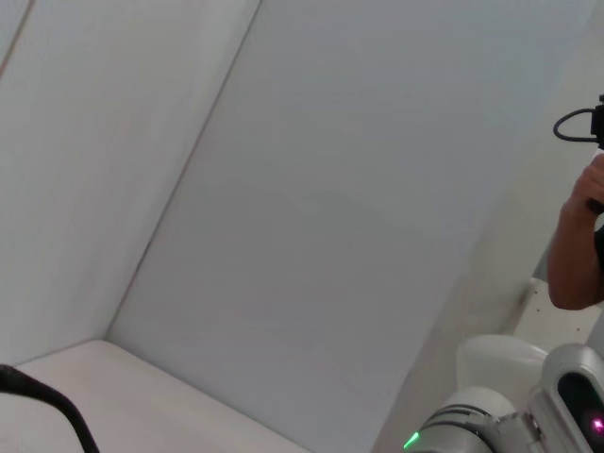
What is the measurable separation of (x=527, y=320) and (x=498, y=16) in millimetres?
1046

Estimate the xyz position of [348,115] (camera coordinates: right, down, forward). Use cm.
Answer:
(6.5, -13.9, 70.4)

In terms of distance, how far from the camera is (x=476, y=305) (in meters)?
1.513

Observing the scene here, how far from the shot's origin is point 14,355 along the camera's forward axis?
0.582 m

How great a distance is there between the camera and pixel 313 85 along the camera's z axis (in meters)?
0.708

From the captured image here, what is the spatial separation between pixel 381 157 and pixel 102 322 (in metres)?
0.410

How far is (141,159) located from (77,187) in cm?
10.3

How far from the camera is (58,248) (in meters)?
0.562

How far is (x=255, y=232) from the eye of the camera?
727 millimetres

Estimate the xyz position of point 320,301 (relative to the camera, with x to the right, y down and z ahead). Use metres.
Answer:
(0.031, 0.091, 0.719)

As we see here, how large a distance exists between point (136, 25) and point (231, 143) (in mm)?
234

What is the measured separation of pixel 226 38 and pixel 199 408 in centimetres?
45.0

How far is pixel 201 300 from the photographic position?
741mm

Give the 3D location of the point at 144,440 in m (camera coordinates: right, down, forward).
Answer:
(-0.152, 0.213, 0.585)

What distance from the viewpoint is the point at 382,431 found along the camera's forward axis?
2.383 ft

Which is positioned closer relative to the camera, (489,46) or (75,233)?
(75,233)

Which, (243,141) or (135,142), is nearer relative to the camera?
(135,142)

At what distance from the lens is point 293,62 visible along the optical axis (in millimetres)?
711

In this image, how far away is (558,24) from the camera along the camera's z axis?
0.665m

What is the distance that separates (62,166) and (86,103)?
59 mm

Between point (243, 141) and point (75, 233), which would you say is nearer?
point (75, 233)
